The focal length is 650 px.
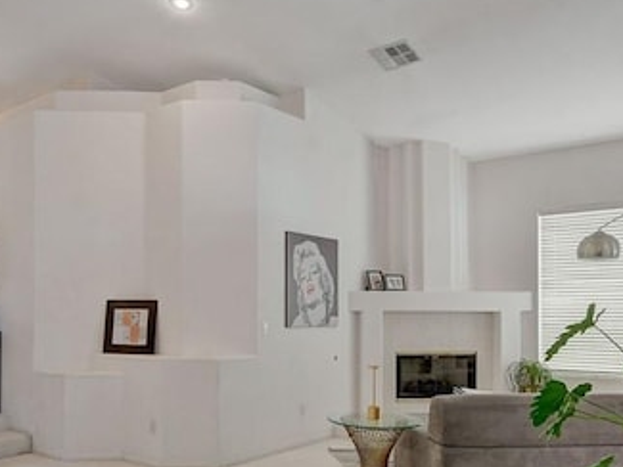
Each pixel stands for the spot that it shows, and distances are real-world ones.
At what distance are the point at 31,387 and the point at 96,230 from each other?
145 centimetres

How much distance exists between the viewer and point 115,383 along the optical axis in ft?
16.6

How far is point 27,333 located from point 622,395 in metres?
4.36

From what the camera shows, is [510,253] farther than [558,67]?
Yes

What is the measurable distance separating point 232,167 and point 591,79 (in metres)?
2.94

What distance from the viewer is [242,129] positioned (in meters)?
5.35

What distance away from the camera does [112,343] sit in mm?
5194

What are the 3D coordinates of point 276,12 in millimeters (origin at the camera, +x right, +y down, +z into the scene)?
(-269, -1569, 4833)

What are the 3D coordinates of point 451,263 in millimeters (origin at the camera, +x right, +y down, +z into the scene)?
(1484, 344, 7242)

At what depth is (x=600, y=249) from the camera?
5.38m

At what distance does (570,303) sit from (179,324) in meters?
4.38

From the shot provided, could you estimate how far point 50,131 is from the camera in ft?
17.5

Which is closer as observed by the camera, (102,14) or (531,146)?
(102,14)

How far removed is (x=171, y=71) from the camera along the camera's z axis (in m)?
5.75

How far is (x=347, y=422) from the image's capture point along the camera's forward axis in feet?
12.6

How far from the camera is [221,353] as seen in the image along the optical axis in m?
5.10

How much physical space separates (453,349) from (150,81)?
399 centimetres

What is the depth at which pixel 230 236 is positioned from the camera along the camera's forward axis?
5251mm

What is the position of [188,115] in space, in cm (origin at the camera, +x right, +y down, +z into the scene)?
(-100, -94, 527)

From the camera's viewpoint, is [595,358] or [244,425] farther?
[595,358]

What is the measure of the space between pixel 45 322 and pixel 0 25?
243 centimetres
